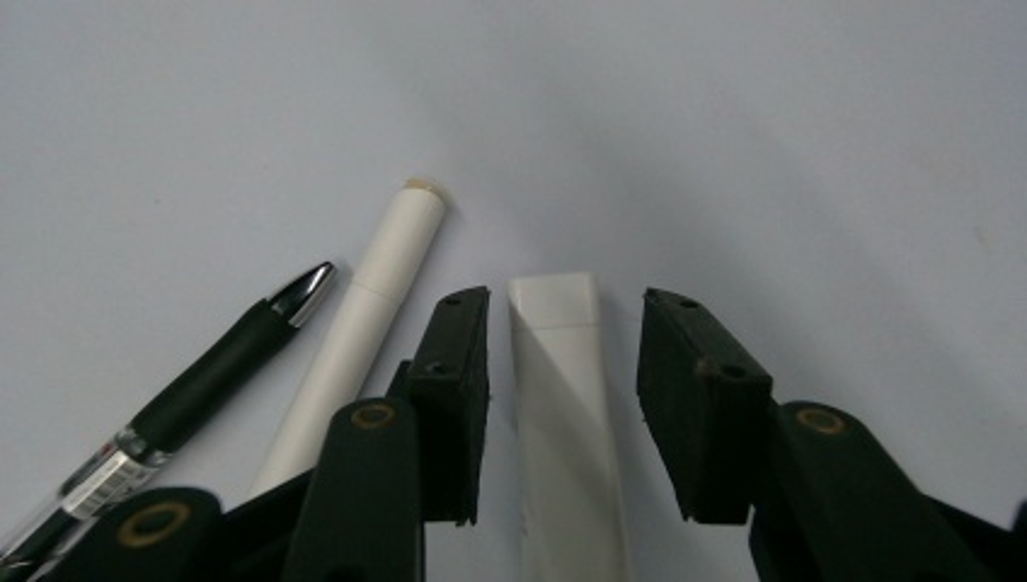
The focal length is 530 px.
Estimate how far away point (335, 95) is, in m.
0.14
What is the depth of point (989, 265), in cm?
13.8
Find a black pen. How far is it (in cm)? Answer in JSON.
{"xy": [207, 391], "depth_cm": 11.7}
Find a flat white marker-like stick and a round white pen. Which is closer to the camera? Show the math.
Flat white marker-like stick: at (558, 413), depth ~ 9.3 cm
Round white pen: at (354, 328), depth ~ 12.0 cm
Depths: 9.3 < 12.0
Closer: flat white marker-like stick
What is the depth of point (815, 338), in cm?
13.4
